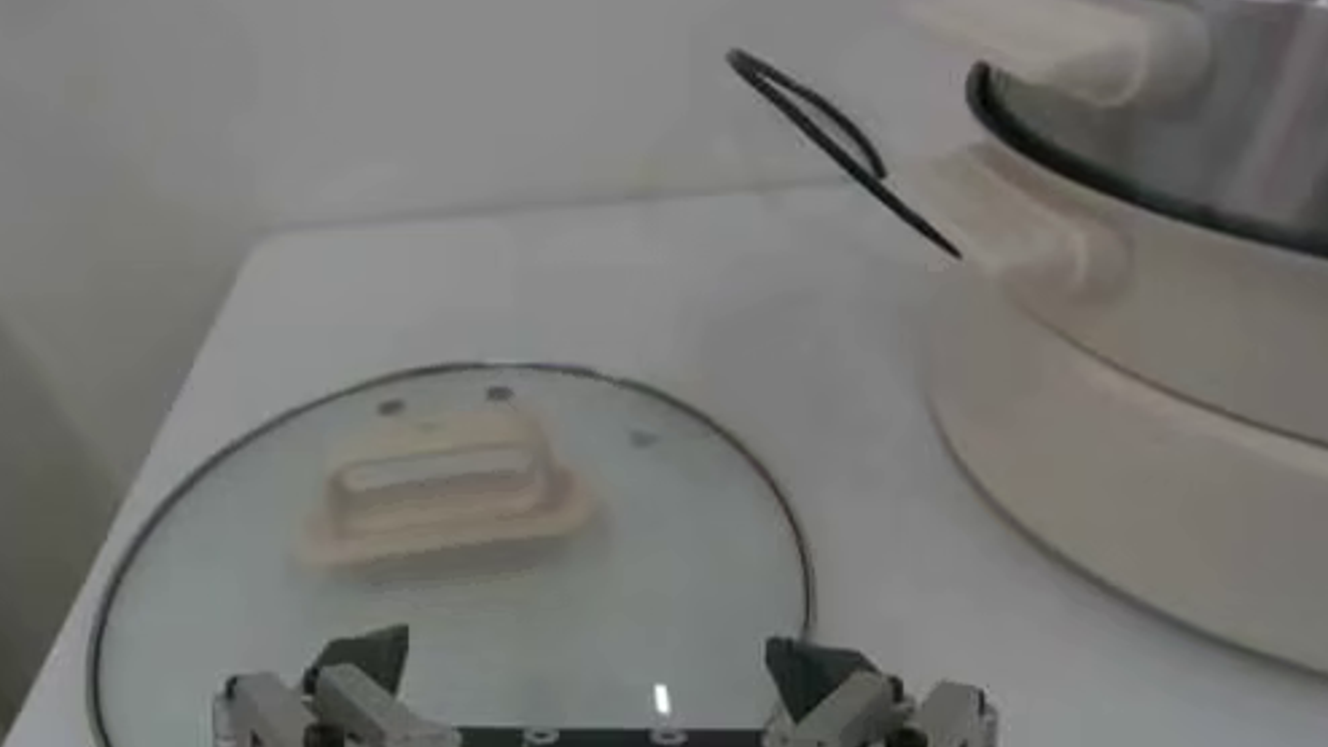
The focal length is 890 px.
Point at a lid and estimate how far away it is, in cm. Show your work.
Pixel: (512, 506)
Edges: (89, 681), (779, 495)
Span in pixels = √((779 − 89)² + (681 − 495)²) = 715 px
True span ≈ 28.5 cm
Distance from the camera = focal length × true span / span in pixels = 890 × 28.5 / 715 = 35.5 cm
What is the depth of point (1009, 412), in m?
0.347
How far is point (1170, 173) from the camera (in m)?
0.259
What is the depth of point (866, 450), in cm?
40.7
